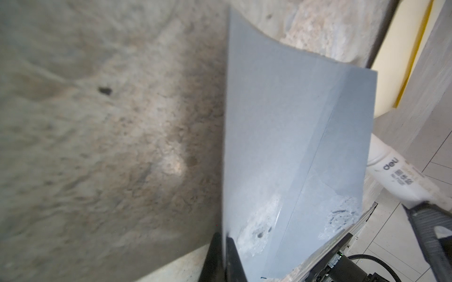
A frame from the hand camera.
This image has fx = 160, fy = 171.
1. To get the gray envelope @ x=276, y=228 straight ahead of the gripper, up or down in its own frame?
Down.
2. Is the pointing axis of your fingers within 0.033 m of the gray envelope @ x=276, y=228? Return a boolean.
False
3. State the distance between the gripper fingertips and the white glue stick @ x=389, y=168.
7.1 in.
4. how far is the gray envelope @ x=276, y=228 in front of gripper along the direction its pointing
1.3 in.
